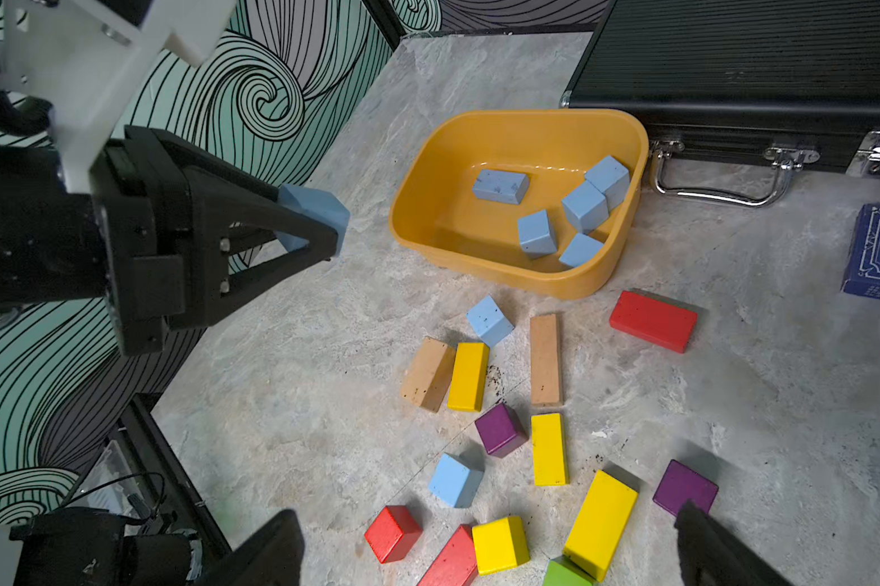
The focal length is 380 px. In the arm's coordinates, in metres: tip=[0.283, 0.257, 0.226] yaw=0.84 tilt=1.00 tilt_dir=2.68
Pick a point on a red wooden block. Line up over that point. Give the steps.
Red wooden block: pixel (663, 324)
Where the gripper would land: (594, 530)
Error right in the image: about 0.070 m
Error up in the image: about 0.136 m
Image right, in the arm's axes = (cos(yaw), sin(yaw)) = (cos(0.84), sin(0.84)) = (0.667, 0.745)
Image up, in the arm's axes = (-sin(yaw), cos(yaw)) = (-0.745, 0.667)
Move = error right * image right + error up * image up = 0.070 * (0.667, 0.745) + 0.136 * (-0.745, 0.667) = (-0.055, 0.143) m
Target = tip + move = (0.283, 0.257) + (-0.055, 0.143) = (0.228, 0.400) m
Length of the move = sqrt((-0.055)^2 + 0.143^2) = 0.153 m
Already lined up (within 0.02 m)? 0.153 >= 0.02, so no
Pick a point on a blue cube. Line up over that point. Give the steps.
Blue cube: pixel (454, 485)
Where the gripper would land: (594, 530)
Error right in the image: about -0.104 m
Error up in the image: about 0.029 m
Image right, in the arm's axes = (cos(yaw), sin(yaw)) = (cos(0.84), sin(0.84)) = (0.667, 0.745)
Image up, in the arm's axes = (-sin(yaw), cos(yaw)) = (-0.745, 0.667)
Move = error right * image right + error up * image up = -0.104 * (0.667, 0.745) + 0.029 * (-0.745, 0.667) = (-0.091, -0.058) m
Target = tip + move = (0.283, 0.257) + (-0.091, -0.058) = (0.192, 0.199) m
Length of the move = sqrt((-0.091)^2 + (-0.058)^2) = 0.108 m
Already lined up (within 0.02 m)? 0.108 >= 0.02, so no
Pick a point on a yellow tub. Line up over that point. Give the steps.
Yellow tub: pixel (544, 144)
Where the gripper would land: (594, 530)
Error right in the image: about -0.006 m
Error up in the image: about 0.337 m
Image right, in the arm's axes = (cos(yaw), sin(yaw)) = (cos(0.84), sin(0.84)) = (0.667, 0.745)
Image up, in the arm's axes = (-sin(yaw), cos(yaw)) = (-0.745, 0.667)
Move = error right * image right + error up * image up = -0.006 * (0.667, 0.745) + 0.337 * (-0.745, 0.667) = (-0.255, 0.220) m
Target = tip + move = (0.283, 0.257) + (-0.255, 0.220) = (0.028, 0.477) m
Length of the move = sqrt((-0.255)^2 + 0.220^2) = 0.337 m
Already lined up (within 0.02 m)? 0.337 >= 0.02, so no
